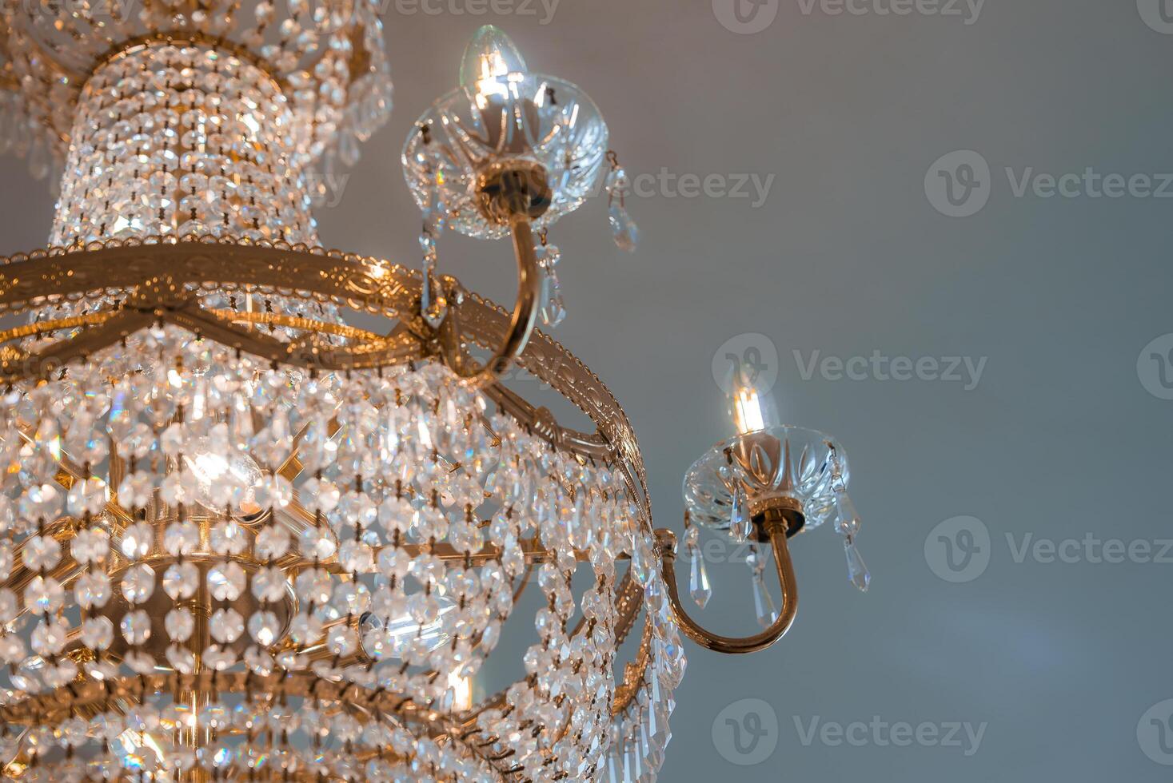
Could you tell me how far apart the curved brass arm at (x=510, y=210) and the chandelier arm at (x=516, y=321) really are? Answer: 59 millimeters
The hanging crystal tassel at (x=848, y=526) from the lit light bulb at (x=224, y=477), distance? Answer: 450 millimeters
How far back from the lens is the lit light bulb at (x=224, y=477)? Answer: 1008 millimeters
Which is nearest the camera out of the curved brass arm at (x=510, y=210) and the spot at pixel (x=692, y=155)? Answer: the curved brass arm at (x=510, y=210)
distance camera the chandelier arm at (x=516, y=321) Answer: 1007 millimeters
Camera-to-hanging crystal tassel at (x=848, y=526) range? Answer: 1290 millimeters
